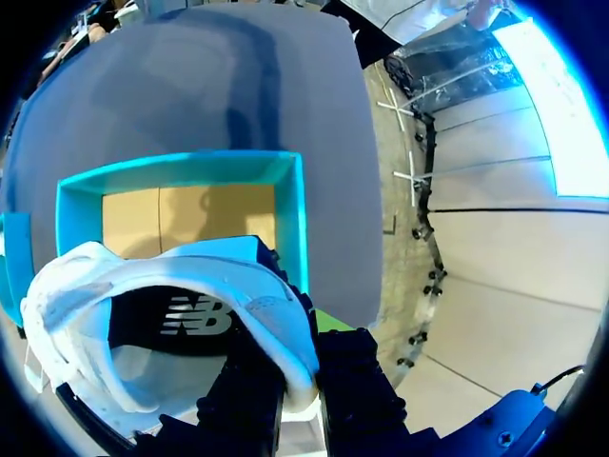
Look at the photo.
Question: How far away from the viewer does the spot at (x=412, y=348) sit? Reply in plain English.
Answer: Roughly 1.60 metres from the viewpoint.

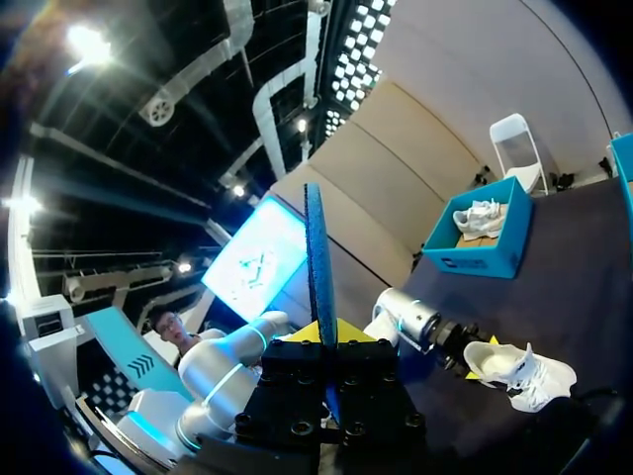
Question: How far away from the viewer does the spot at (x=303, y=148) sit? Reply in plain English.
Answer: Roughly 6.23 metres from the viewpoint.

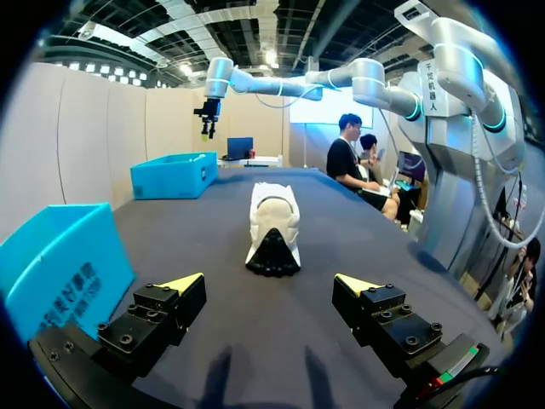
Question: How far away from the viewer does the spot at (x=170, y=298) sit? Reply in plain English.
Answer: Roughly 0.07 metres from the viewpoint.

